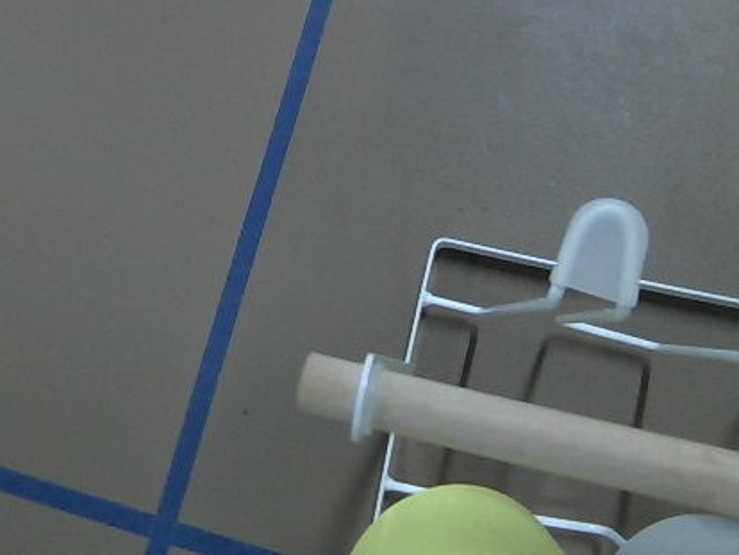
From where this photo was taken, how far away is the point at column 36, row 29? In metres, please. About 0.403 metres
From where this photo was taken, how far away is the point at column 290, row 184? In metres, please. About 0.378 metres
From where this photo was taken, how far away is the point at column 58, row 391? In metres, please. About 0.378 metres
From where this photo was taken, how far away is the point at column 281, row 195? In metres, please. About 0.377 metres
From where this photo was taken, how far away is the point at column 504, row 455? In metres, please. About 0.187 metres
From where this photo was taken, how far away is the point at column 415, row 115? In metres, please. About 0.375 metres
